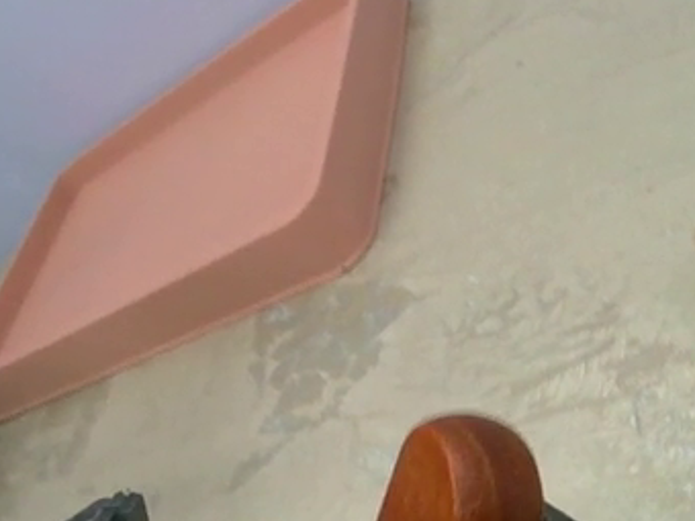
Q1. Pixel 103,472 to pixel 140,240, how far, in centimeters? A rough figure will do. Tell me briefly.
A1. Best guess: 18 cm.

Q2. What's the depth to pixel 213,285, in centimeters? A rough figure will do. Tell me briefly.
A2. Roughly 45 cm.

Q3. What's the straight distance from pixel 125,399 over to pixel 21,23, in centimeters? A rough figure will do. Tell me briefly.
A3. That's roughly 31 cm.

